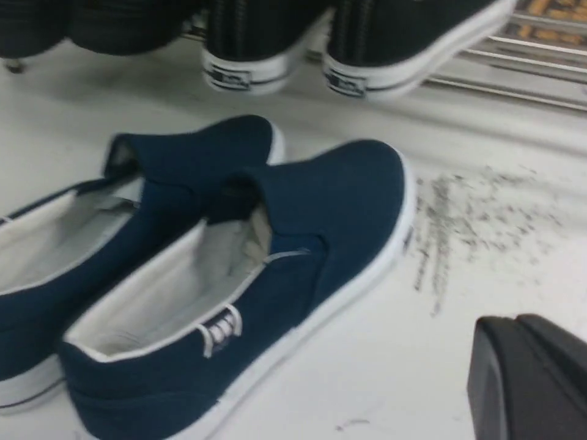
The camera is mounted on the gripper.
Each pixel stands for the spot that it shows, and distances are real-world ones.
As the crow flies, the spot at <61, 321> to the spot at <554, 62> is 48 centimetres.
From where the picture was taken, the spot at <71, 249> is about 32 centimetres away.
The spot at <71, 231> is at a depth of 32 centimetres.
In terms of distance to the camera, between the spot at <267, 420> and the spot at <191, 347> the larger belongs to the spot at <267, 420>.
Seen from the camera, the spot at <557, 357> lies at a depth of 10 centimetres.
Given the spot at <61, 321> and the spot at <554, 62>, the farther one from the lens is the spot at <554, 62>.
